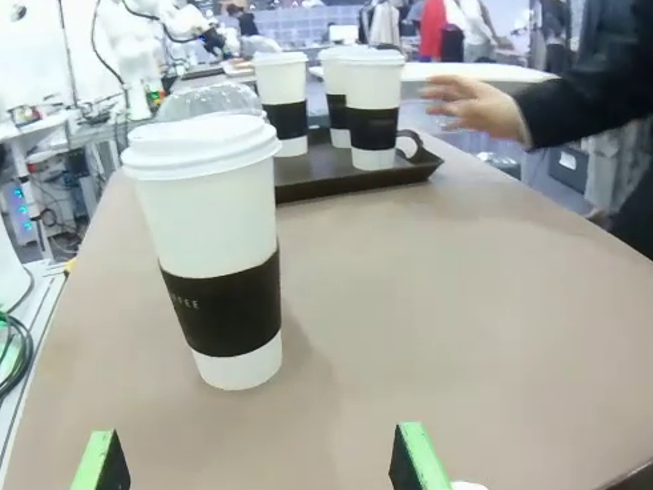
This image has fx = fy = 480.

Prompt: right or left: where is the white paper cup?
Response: left

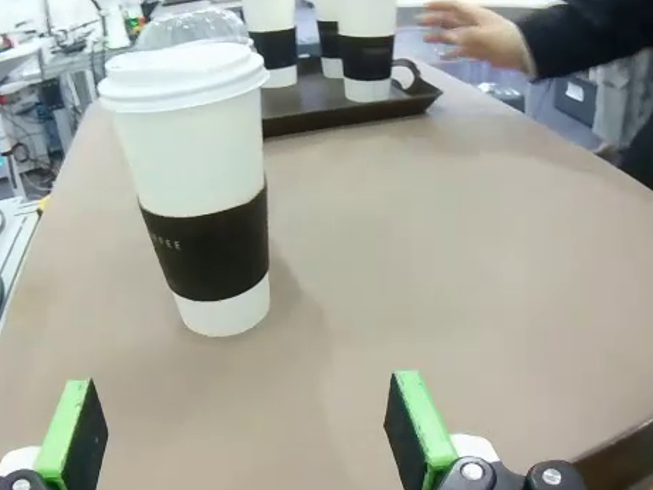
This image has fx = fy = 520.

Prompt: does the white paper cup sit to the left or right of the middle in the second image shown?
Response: left

